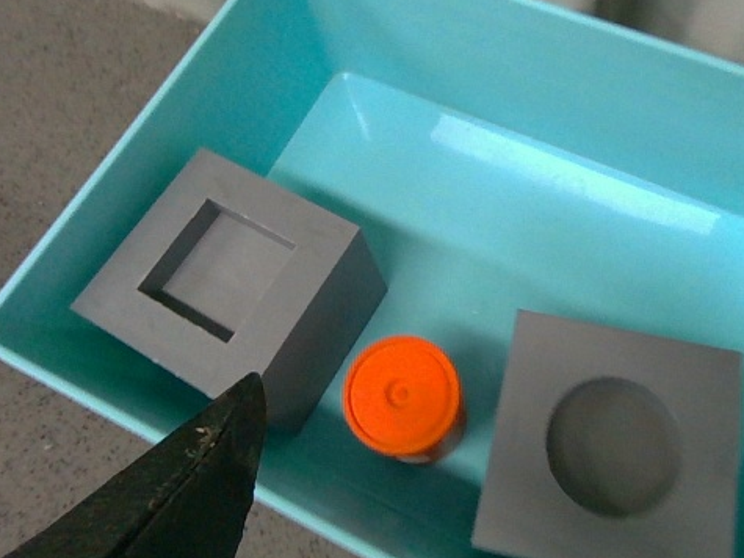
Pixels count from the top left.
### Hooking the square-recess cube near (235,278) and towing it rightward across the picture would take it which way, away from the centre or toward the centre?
Toward the centre

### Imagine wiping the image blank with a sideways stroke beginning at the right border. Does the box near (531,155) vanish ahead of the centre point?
Yes

